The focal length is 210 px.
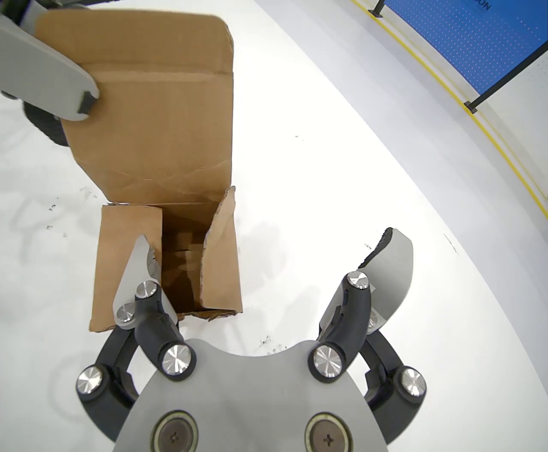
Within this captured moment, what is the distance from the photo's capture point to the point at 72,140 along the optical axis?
0.09 meters

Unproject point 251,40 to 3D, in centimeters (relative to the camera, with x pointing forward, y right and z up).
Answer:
(34.5, -0.9, 32.2)

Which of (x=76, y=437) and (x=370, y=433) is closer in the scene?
(x=370, y=433)

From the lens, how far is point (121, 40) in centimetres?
6.7

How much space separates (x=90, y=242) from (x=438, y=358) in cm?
40.3

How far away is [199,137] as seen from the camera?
0.10 metres

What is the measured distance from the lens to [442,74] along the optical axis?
178.2 centimetres

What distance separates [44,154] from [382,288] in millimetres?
328

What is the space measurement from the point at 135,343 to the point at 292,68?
41.8cm

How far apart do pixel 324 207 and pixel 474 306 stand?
25.7 cm

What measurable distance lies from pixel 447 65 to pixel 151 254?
293.3 centimetres

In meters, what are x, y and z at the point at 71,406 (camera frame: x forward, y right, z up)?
(0.155, -0.148, -0.147)

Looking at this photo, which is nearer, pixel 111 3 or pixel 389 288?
pixel 389 288

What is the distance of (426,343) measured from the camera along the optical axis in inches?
8.97

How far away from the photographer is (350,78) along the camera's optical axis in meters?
1.49

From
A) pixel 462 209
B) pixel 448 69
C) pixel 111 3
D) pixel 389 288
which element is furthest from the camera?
pixel 448 69

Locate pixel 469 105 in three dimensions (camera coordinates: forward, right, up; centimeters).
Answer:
(171.4, 203.2, 112.9)

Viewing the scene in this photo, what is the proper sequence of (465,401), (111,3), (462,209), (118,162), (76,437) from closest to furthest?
(118,162) < (76,437) < (465,401) < (111,3) < (462,209)

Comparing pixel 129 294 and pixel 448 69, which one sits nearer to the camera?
pixel 129 294

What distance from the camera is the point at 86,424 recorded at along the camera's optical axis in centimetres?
15.3

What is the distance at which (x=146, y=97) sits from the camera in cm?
8.3

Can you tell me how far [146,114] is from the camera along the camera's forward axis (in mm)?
88

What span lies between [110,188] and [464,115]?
272.4 centimetres
